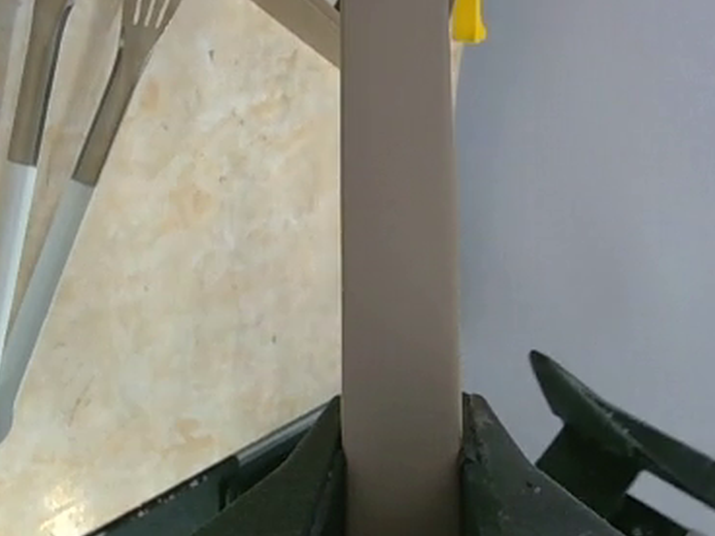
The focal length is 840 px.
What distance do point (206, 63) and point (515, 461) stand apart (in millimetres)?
479

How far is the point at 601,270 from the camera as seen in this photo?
886 mm

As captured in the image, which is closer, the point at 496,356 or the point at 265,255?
the point at 265,255

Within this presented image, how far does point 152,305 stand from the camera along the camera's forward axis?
552 millimetres

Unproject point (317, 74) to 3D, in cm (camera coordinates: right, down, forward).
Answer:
(-2.9, -14.7, 64.9)

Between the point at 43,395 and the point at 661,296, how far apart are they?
0.62 meters

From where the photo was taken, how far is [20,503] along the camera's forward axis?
49.1 centimetres

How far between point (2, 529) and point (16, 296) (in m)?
0.14

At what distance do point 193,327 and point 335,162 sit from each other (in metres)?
0.19

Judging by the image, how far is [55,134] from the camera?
45.7 centimetres

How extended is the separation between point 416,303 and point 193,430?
0.53 metres

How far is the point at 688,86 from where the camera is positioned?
2.652 feet

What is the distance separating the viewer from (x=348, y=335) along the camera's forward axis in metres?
0.12

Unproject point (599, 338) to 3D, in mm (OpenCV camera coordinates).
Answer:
(264, 78, 899)

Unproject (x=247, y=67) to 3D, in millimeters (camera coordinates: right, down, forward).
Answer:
(-73, -135, 579)

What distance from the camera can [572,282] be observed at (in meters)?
0.90

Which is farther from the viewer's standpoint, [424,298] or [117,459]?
[117,459]

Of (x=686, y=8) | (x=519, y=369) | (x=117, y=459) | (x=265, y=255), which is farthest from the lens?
(x=519, y=369)

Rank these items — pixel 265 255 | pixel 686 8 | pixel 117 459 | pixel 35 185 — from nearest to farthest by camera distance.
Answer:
pixel 35 185, pixel 117 459, pixel 265 255, pixel 686 8

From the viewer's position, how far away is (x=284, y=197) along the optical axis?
65.1 centimetres

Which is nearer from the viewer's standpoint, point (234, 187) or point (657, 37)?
point (234, 187)

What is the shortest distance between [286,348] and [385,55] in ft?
1.91

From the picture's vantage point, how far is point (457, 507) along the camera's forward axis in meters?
0.11
